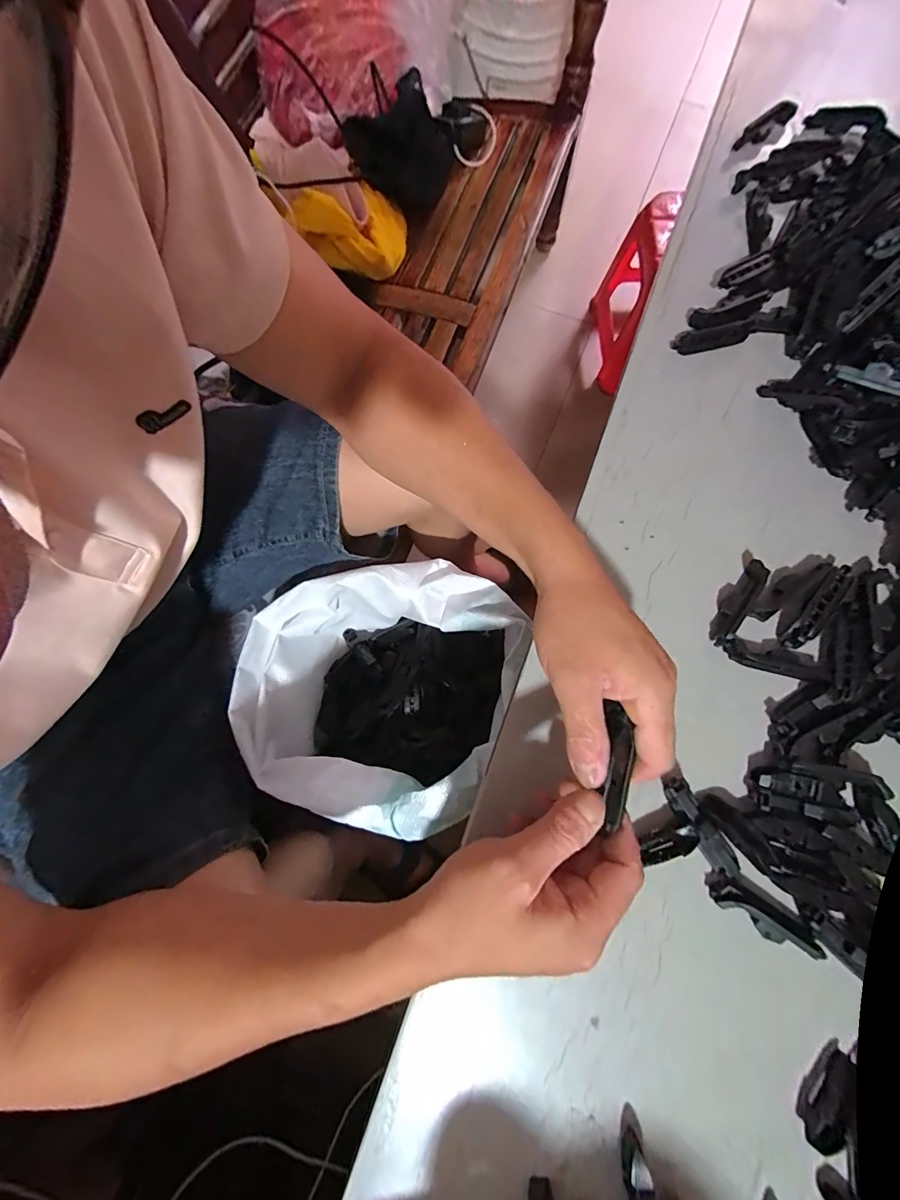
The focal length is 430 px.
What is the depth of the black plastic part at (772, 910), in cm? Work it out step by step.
Edges: (706, 874), (825, 955)
Actual size ≈ 9.5 cm
Size in pixels = √((825 - 706)² + (955 - 874)²) = 144 px
Depth = focal length · actual size / size in pixels = 430 · 9.5 / 144 = 28.4 cm
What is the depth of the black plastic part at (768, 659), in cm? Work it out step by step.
Edges: (721, 644), (825, 672)
Actual size ≈ 8.1 cm
Size in pixels = √((825 - 721)² + (672 - 644)²) = 108 px
Depth = focal length · actual size / size in pixels = 430 · 8.1 / 108 = 32.2 cm
